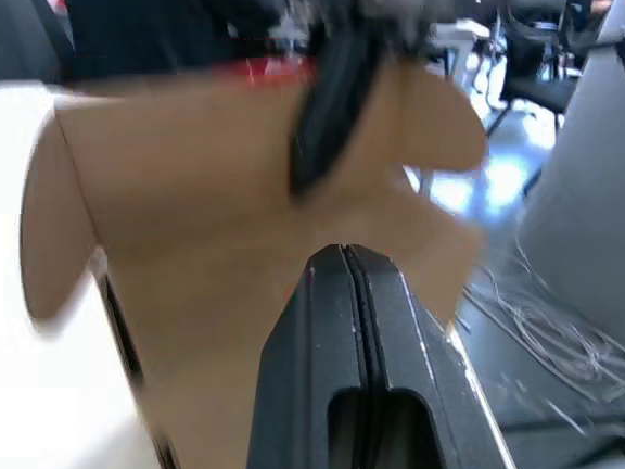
Looking through the camera, point x=420, y=143 is about 0.23m away.
In this image, the depth of point x=346, y=14 is roughly 0.16m.
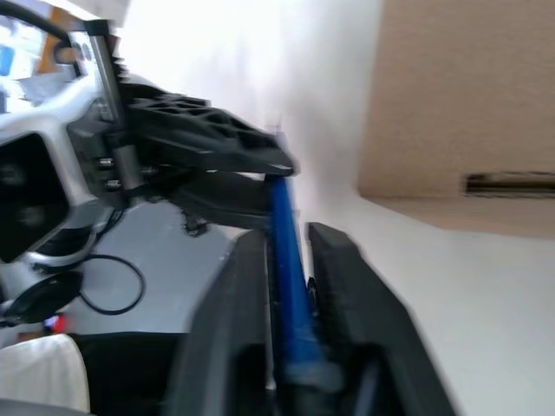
Looking through the camera, point x=108, y=37 is about 0.13m away.
In this image, the depth of point x=155, y=128 is roughly 0.14m.
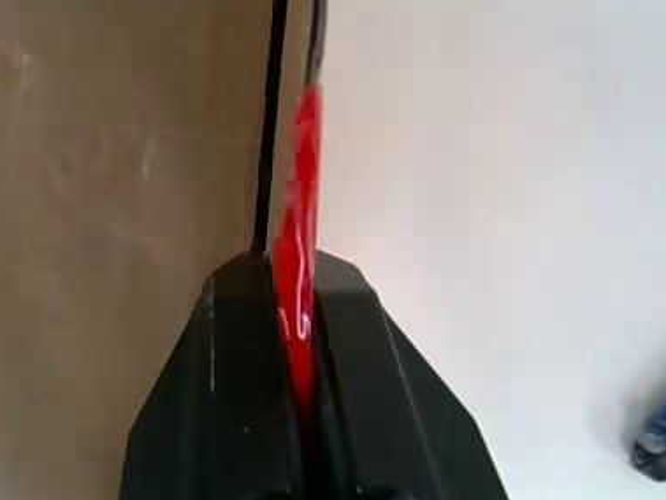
Looking through the camera, point x=253, y=316 is about 0.07m away.
In this image, the depth of point x=23, y=381 is roughly 0.11m.
